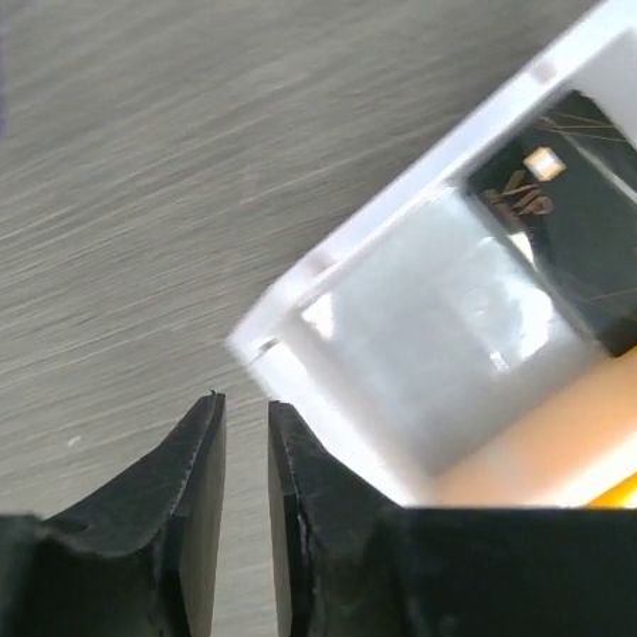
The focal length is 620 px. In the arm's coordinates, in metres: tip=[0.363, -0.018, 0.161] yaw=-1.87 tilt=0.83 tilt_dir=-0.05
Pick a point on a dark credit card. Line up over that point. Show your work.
Dark credit card: pixel (606, 234)
Where the gripper would land: (315, 359)
Gap right in the picture: about 0.111 m
Gap up in the picture: about 0.051 m
Picture right, in the arm's axes = (cos(yaw), sin(yaw)) = (cos(-1.87), sin(-1.87)) = (-0.295, -0.956)
Picture up, in the arm's axes = (-sin(yaw), cos(yaw)) = (0.956, -0.295)
Move = gap right * picture right + gap up * picture up = 0.111 * (-0.295, -0.956) + 0.051 * (0.956, -0.295) = (0.016, -0.121) m
Target = tip + move = (0.363, -0.018) + (0.016, -0.121) = (0.379, -0.139) m
Distance to move = sqrt(0.016^2 + (-0.121)^2) = 0.122 m
Lined up to begin with (within 0.02 m)? 0.122 >= 0.02, so no
